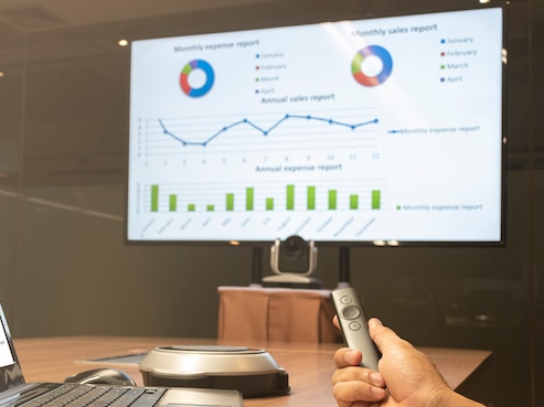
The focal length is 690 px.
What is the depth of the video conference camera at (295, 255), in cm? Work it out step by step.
Opposite edges: (261, 283), (322, 284)
Physical span ≈ 17.0 cm
Span in pixels = √((322 − 261)² + (284 − 283)²) = 61 px
Distance = focal length × physical span / span in pixels = 690 × 17.0 / 61 = 192.3 cm
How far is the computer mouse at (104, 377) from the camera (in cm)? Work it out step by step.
Opposite edges: (64, 379), (135, 382)
Physical span ≈ 7.8 cm
Span in pixels = √((135 − 64)² + (382 − 379)²) = 71 px
Distance = focal length × physical span / span in pixels = 690 × 7.8 / 71 = 75.8 cm
